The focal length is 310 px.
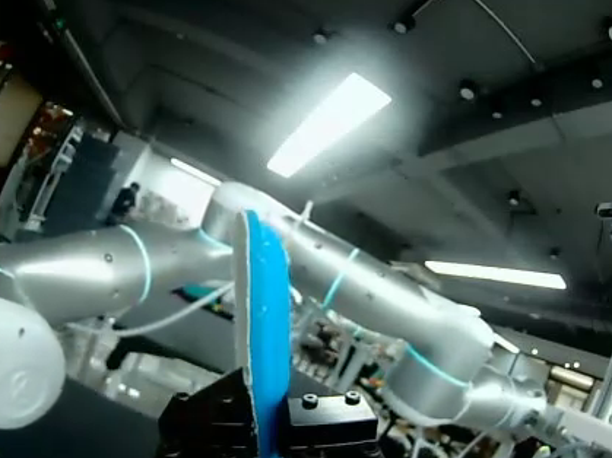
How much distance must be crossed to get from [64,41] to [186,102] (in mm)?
1915

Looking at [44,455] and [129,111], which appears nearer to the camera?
[44,455]

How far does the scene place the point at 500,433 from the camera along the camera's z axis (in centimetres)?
45.1

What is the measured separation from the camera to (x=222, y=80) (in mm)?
3036

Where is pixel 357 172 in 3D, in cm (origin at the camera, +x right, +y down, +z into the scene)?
(59.4, -64.8, 349.7)

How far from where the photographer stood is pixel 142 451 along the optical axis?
0.478 m

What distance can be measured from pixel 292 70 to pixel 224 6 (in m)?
0.865

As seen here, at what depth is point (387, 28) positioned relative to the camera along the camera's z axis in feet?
5.774

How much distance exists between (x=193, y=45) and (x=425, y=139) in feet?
7.972

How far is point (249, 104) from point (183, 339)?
2680mm

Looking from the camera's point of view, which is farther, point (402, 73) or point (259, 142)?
point (259, 142)

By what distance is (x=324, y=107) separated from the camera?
1.934 meters

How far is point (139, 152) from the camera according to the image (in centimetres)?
431.0

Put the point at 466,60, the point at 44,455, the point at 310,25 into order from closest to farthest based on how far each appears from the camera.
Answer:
the point at 44,455 → the point at 466,60 → the point at 310,25

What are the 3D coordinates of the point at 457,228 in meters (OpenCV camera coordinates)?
(1.909, -0.044, 3.549)

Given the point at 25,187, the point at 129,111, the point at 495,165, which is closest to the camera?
the point at 495,165

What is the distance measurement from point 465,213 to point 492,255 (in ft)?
3.161

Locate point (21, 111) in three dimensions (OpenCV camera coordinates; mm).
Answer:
(-3657, -1726, 2555)

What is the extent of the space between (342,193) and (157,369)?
10.244ft

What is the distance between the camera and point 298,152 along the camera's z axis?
8.591 feet

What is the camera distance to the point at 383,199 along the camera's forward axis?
12.744ft

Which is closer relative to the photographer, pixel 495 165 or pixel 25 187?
pixel 495 165

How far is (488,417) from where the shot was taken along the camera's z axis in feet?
1.385
